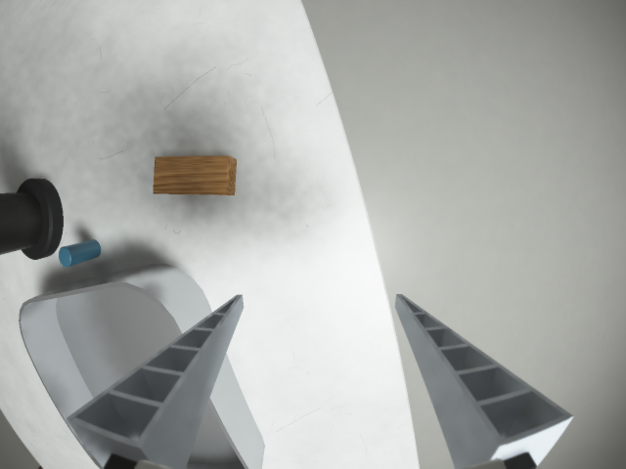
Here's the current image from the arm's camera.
### Please verify whether the lens is less than 50 cm from the bin near [123, 337].
Yes.

### How far is the cylinder near [79, 252] from where the picture was taken? Answer in a sentence.
The camera's distance to the cylinder near [79, 252] comes out to 20.0 cm.

### Relative to the camera, is the block near [195, 175] nearer than the surface at [11, 336]?
Yes.

